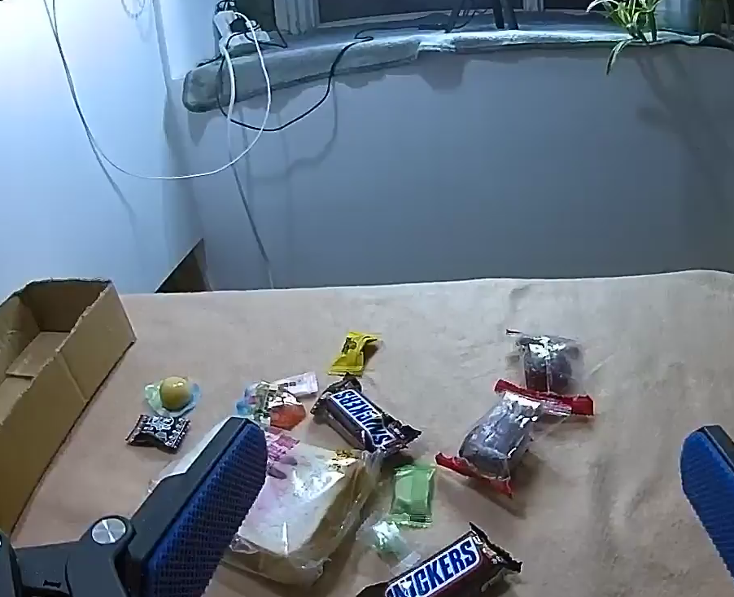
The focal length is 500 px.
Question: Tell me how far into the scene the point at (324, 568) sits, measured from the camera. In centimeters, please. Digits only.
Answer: 24.2

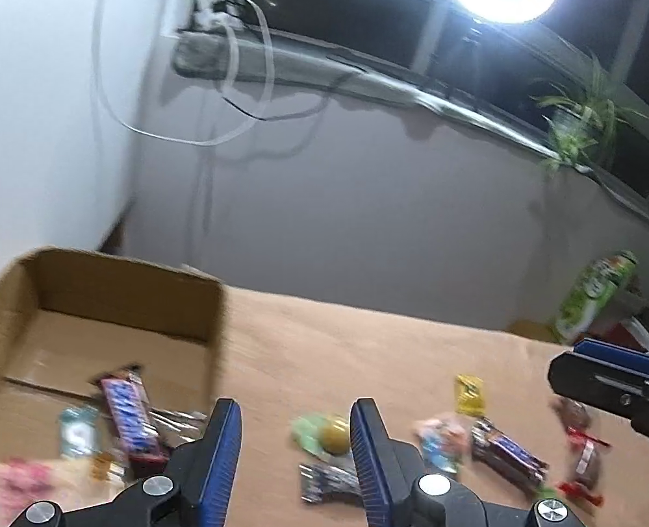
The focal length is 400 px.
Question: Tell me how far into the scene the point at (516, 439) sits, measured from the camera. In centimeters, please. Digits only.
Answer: 31.3

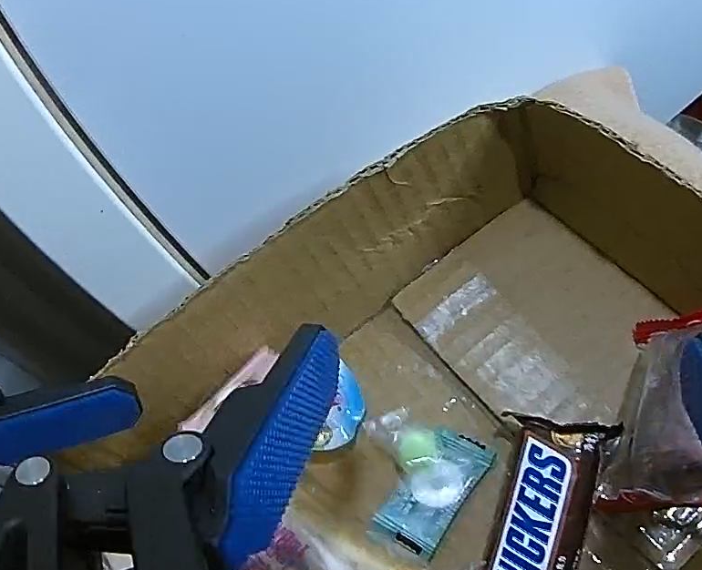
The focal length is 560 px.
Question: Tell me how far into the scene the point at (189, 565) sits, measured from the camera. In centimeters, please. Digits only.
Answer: 6.3

